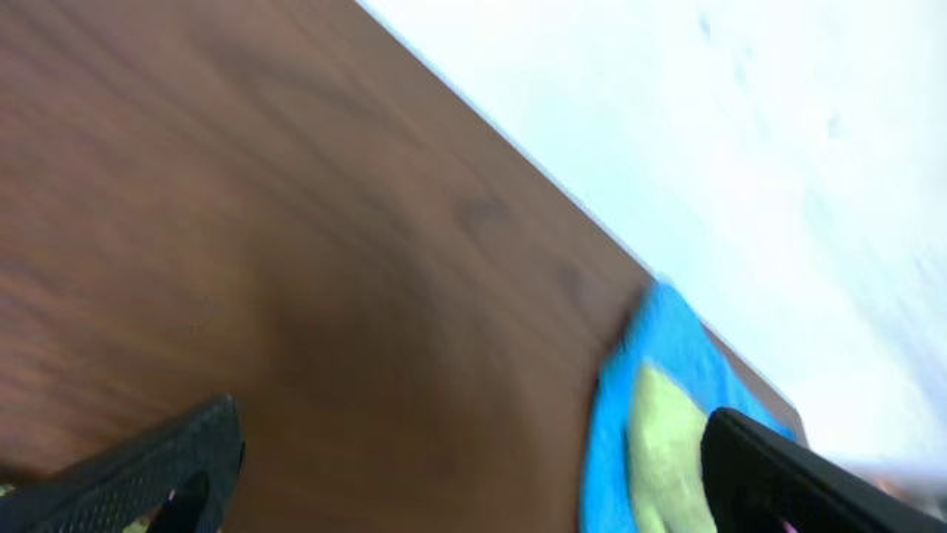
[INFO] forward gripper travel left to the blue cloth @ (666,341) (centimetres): 22.0
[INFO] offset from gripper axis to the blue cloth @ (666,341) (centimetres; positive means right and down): 14.1, 12.2
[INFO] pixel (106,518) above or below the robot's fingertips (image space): below
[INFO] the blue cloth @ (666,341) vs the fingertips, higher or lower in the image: higher
